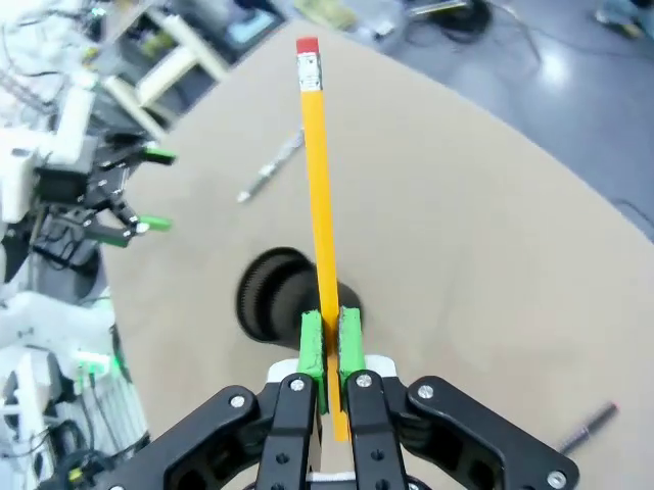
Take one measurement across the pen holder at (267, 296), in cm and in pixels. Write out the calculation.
Real span ≈ 8.1 cm
Opposite edges: (257, 340), (300, 252)
Apparent span = sqrt((300 - 257)^2 + (340 - 252)^2) = 98 px
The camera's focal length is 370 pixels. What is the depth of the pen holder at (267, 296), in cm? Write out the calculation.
Depth = focal length * real span / apparent span = 370 * 8.1 / 98 = 30.6 cm
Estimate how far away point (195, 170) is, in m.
0.57
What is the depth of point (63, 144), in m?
0.27
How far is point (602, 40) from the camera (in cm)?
121.7
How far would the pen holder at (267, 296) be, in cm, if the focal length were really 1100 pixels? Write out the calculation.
Depth = focal length * real span / apparent span = 1100 * 8.1 / 98 = 90.9 cm
